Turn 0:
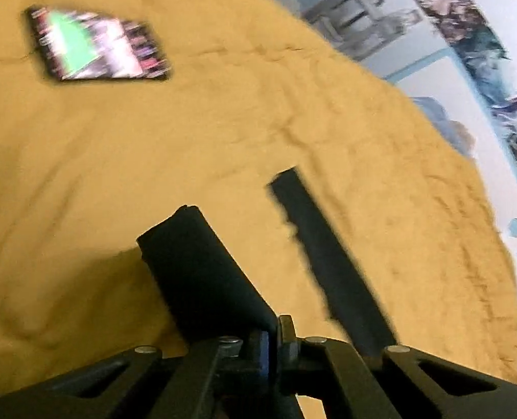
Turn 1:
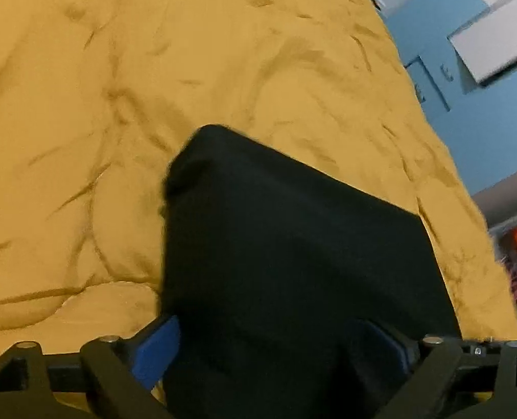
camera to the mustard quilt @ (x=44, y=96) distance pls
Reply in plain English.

The mustard quilt @ (x=44, y=96) is at a depth of 14.8 centimetres.

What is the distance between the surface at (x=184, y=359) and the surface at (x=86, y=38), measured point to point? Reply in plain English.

In the real scene, the surface at (x=184, y=359) and the surface at (x=86, y=38) are separated by 17.2 centimetres, point to point.

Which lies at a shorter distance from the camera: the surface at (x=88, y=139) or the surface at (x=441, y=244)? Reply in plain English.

Depth-wise, of the surface at (x=88, y=139) and the surface at (x=441, y=244), the nearer is the surface at (x=88, y=139).

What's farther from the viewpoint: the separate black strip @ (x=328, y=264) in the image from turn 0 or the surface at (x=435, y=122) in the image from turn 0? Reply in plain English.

When the separate black strip @ (x=328, y=264) in the image from turn 0 and the surface at (x=435, y=122) in the image from turn 0 are compared by camera distance, the farther is the surface at (x=435, y=122) in the image from turn 0.

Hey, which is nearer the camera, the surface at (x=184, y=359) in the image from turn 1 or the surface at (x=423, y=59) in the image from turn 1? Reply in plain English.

Checking the surface at (x=184, y=359) in the image from turn 1 against the surface at (x=423, y=59) in the image from turn 1, the one with less depth is the surface at (x=184, y=359) in the image from turn 1.

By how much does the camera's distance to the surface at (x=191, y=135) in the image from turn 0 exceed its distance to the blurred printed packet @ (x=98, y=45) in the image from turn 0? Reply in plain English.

Relative to the camera, the surface at (x=191, y=135) in the image from turn 0 is deeper than the blurred printed packet @ (x=98, y=45) in the image from turn 0 by 5.6 centimetres.

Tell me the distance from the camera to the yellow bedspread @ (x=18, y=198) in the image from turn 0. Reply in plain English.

The yellow bedspread @ (x=18, y=198) in the image from turn 0 is at a depth of 16.7 centimetres.

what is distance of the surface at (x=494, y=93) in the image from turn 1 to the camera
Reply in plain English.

The z-distance from the camera to the surface at (x=494, y=93) in the image from turn 1 is 127.1 centimetres.

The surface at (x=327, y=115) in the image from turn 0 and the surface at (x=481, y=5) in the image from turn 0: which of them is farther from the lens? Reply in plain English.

Out of the surface at (x=327, y=115) in the image from turn 0 and the surface at (x=481, y=5) in the image from turn 0, the one further from the camera is the surface at (x=481, y=5) in the image from turn 0.

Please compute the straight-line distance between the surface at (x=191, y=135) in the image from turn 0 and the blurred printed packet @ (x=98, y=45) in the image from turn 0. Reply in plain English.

The real-world distance between the surface at (x=191, y=135) in the image from turn 0 and the blurred printed packet @ (x=98, y=45) in the image from turn 0 is approximately 11.5 centimetres.

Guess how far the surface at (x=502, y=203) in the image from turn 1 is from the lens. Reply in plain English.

The surface at (x=502, y=203) in the image from turn 1 sits 140.0 centimetres from the camera.

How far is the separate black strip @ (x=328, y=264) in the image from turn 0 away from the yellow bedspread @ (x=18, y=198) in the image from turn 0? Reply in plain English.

The straight-line distance between the separate black strip @ (x=328, y=264) in the image from turn 0 and the yellow bedspread @ (x=18, y=198) in the image from turn 0 is 33.3 centimetres.

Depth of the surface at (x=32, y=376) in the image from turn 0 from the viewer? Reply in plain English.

In camera coordinates, the surface at (x=32, y=376) in the image from turn 0 has a depth of 15.2 centimetres.

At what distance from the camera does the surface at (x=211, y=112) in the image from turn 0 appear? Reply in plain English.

The surface at (x=211, y=112) in the image from turn 0 appears at a camera distance of 38.1 centimetres.

